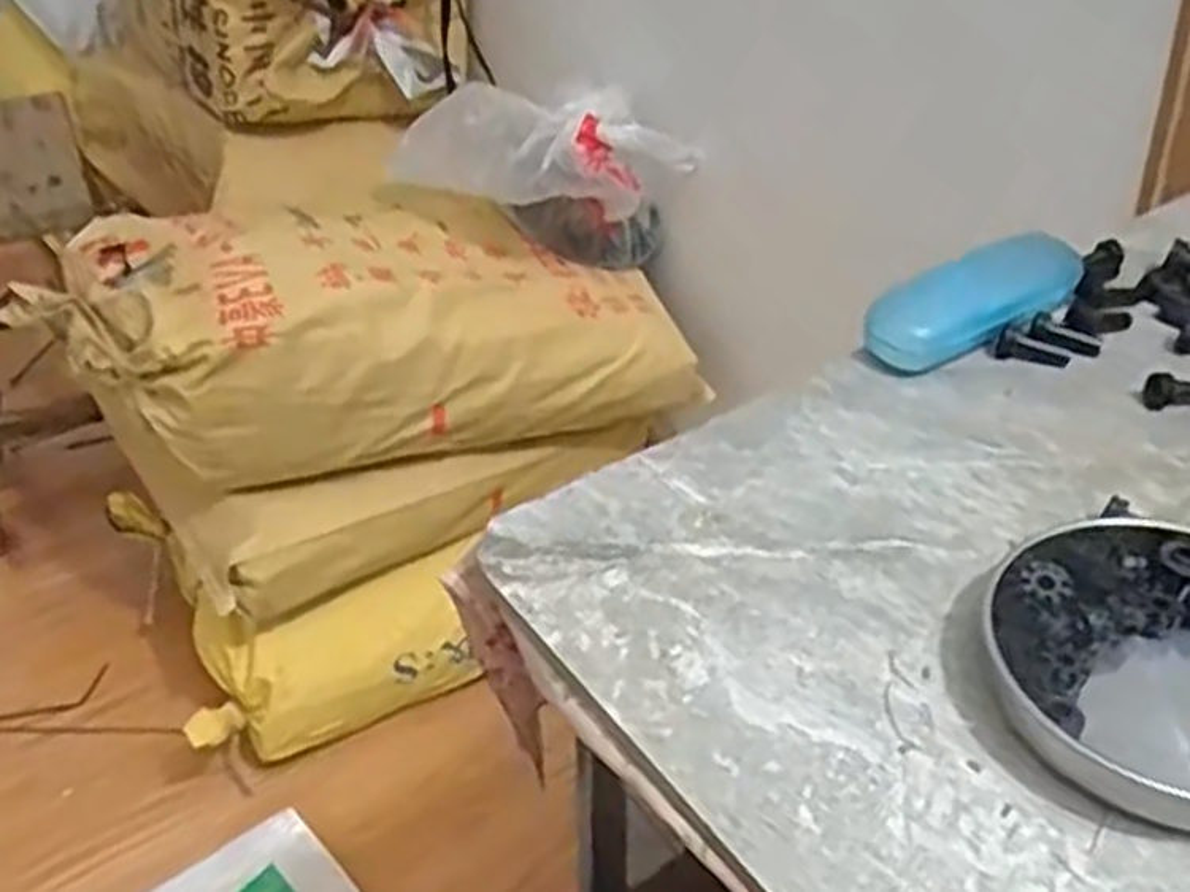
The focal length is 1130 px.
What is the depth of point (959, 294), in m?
0.615
